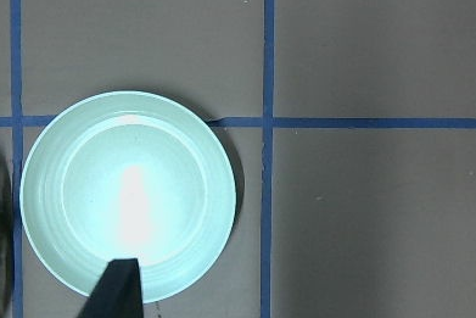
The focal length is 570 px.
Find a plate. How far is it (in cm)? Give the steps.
Pixel: (129, 176)
Opposite edges: (21, 182), (234, 207)
Apparent size = √((234 − 21)² + (207 − 182)²) = 214 px
True size ≈ 19.4 cm
Depth = focal length × true size ÷ apparent size = 570 × 19.4 ÷ 214 = 51.7 cm
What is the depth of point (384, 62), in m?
0.539
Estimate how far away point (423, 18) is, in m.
0.538
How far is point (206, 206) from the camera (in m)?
0.534
